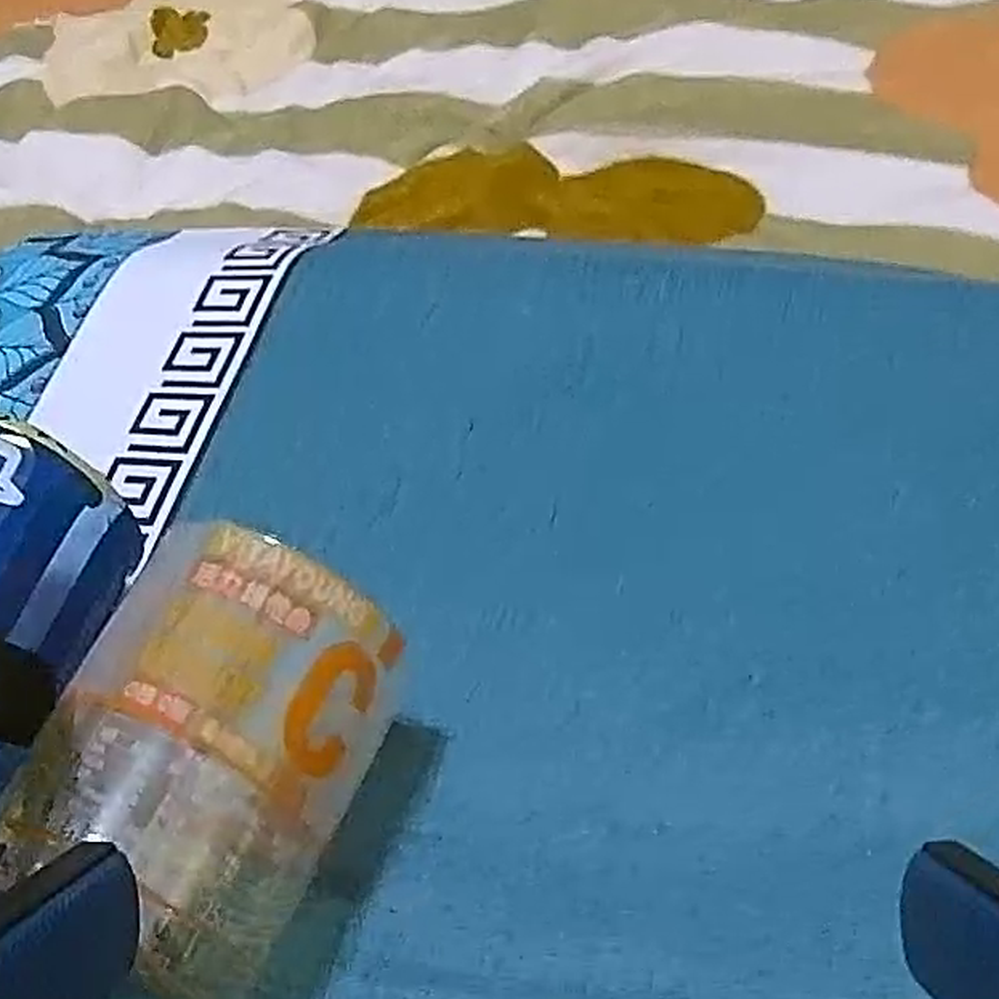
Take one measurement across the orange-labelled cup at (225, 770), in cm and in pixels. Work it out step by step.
Actual span ≈ 5.6 cm
Edges: (73, 681), (337, 836)
Span in pixels = √((337 − 73)² + (836 − 681)²) = 306 px
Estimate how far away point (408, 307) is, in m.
0.34
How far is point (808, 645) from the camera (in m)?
0.26
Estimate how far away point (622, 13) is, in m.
0.78
